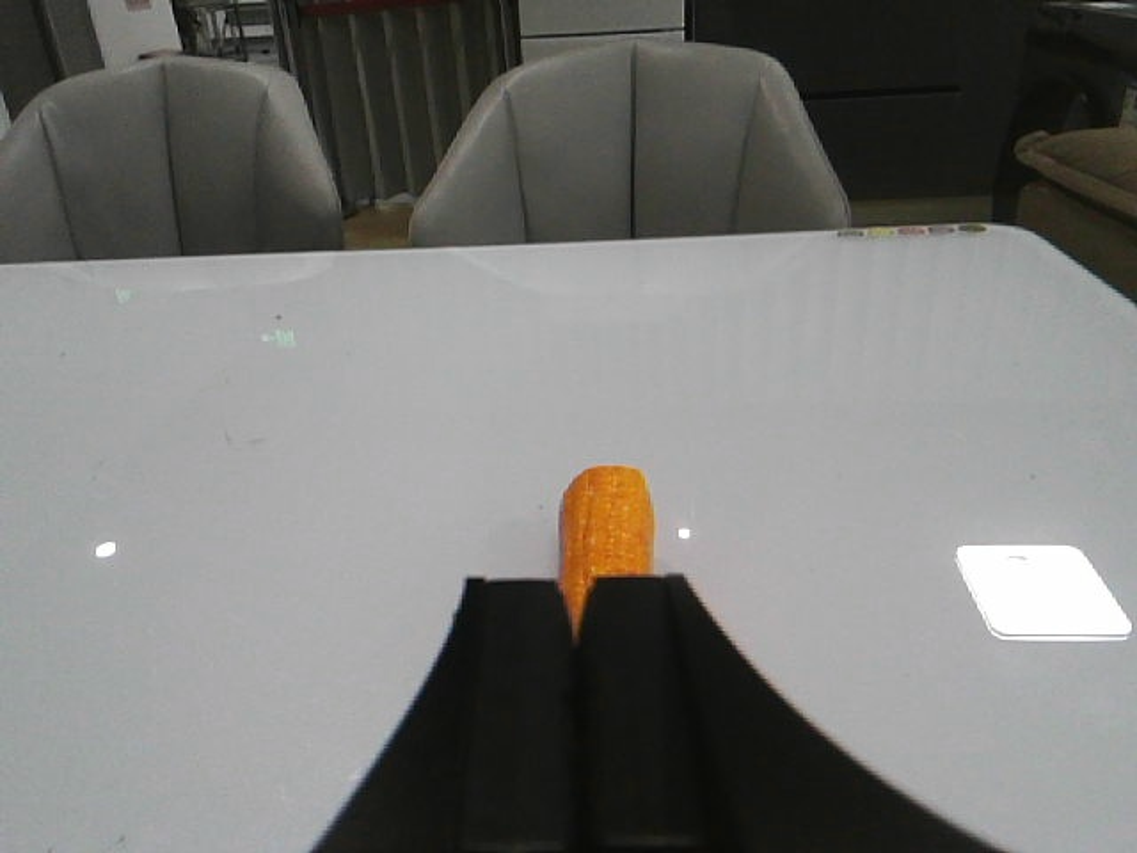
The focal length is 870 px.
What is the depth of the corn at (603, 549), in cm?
36.7
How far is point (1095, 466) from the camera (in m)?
0.468
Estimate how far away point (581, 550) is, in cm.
35.9
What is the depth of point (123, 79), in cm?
114.9
